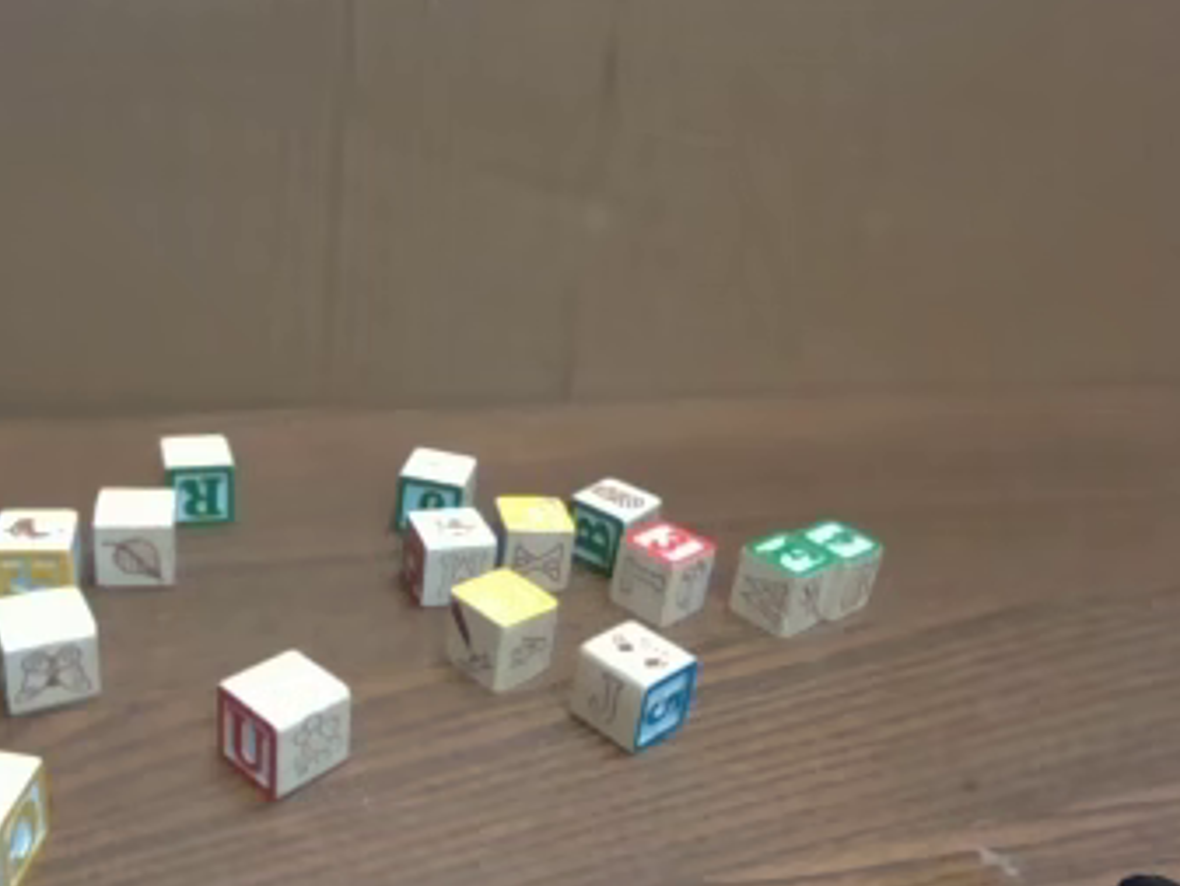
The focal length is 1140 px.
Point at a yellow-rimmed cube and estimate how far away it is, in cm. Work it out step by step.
Location: (498, 607)
Opposite edges: (493, 687), (509, 572)
Size in pixels = sqrt((509 - 493)^2 + (687 - 572)^2) = 116 px
Physical size ≈ 4.3 cm
Distance = focal length * physical size / size in pixels = 1140 * 4.3 / 116 = 42.3 cm
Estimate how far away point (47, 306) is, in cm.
57.5
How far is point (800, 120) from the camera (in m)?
0.657
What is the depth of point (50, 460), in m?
0.551
